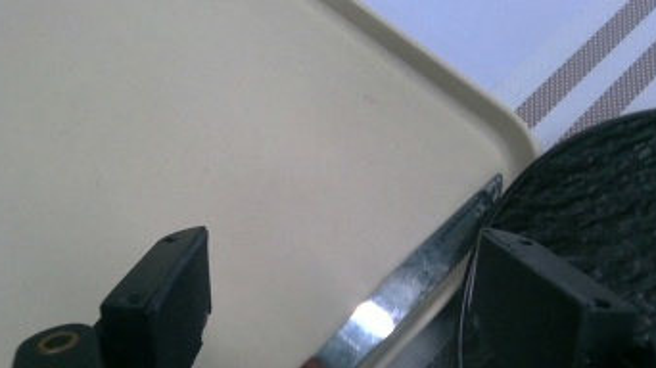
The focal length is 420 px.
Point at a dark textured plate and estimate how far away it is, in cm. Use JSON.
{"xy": [609, 200], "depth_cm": 15.6}
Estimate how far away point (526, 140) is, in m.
0.170
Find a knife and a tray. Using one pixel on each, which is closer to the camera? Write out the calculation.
Knife: at (417, 276), depth ≈ 16.1 cm
Tray: at (110, 125), depth ≈ 19.2 cm
Comparison: 16.1 < 19.2
Closer to the camera: knife
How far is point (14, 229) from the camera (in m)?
0.176
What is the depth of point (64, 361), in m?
0.061
